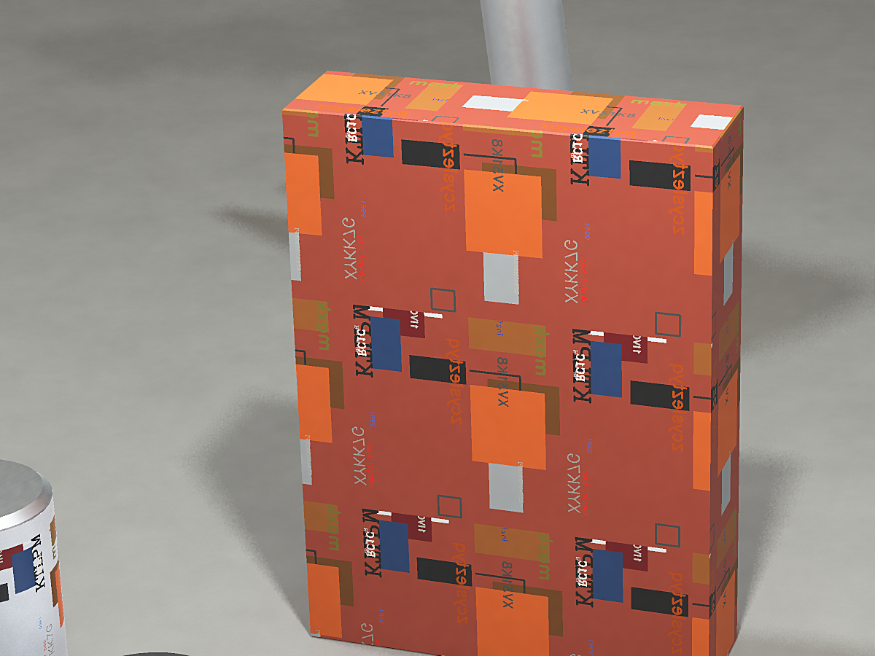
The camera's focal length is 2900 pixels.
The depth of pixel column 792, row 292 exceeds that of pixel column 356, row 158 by 0.49 m.
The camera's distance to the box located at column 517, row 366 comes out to 1.33 m.
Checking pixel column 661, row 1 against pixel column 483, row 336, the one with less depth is pixel column 483, row 336.
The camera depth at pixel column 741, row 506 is 1.54 m.
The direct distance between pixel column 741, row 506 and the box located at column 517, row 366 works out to 0.26 m.
